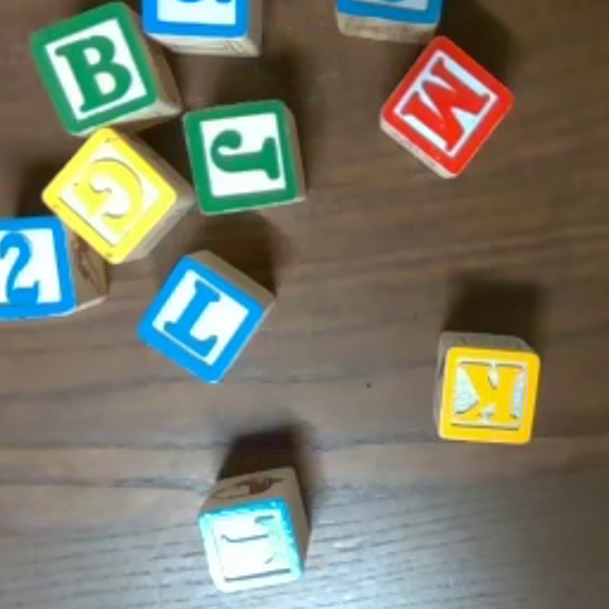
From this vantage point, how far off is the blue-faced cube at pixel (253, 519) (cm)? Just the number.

25.4

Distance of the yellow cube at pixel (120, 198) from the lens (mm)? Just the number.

231

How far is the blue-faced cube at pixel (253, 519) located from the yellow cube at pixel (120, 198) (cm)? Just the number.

10.9

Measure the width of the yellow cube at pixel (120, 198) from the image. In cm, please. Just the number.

3.3

